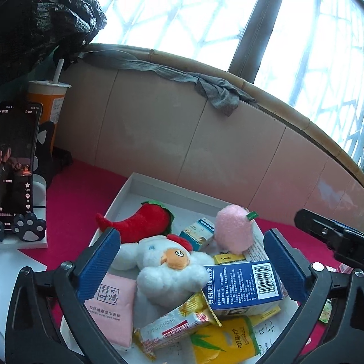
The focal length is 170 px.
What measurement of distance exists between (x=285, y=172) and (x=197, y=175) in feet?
0.762

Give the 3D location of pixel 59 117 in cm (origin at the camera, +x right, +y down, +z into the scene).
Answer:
(-29.4, -15.4, 31.4)

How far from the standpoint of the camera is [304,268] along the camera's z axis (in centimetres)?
5.9

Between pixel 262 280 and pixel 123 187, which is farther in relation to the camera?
pixel 123 187

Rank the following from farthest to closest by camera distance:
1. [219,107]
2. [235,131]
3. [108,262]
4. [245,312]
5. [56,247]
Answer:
[235,131] → [219,107] → [56,247] → [245,312] → [108,262]

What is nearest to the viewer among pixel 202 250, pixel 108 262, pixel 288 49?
pixel 108 262

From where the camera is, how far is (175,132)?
345 mm

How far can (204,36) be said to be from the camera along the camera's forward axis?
428mm

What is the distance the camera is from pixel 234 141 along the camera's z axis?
354mm

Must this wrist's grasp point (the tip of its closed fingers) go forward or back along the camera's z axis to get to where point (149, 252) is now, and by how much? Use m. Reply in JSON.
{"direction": "forward", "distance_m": 0.027}

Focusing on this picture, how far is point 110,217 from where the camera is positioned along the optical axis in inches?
8.51

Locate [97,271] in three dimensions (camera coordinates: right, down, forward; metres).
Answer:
(-0.045, 0.046, 0.073)

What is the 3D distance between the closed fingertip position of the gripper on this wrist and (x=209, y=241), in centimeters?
14.5

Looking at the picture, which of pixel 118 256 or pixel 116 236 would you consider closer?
pixel 116 236

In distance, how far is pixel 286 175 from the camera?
39.0 centimetres

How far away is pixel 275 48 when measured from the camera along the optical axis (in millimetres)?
414

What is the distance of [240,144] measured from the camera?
1.171 ft

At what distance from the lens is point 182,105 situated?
32.2cm

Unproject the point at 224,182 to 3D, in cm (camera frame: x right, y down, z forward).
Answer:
(10.0, 0.2, 39.3)

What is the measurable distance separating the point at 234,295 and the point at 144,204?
0.167 meters

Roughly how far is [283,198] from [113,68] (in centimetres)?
52.9

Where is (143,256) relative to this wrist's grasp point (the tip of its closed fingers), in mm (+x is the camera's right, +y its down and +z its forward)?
(-46, 38, 27)

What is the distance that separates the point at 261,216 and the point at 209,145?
0.811ft

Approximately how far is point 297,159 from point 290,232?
210 millimetres

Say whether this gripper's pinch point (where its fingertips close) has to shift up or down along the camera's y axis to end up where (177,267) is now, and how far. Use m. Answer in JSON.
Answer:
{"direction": "down", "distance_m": 0.041}

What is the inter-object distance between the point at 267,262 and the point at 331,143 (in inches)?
19.76

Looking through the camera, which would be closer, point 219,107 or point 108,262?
point 108,262
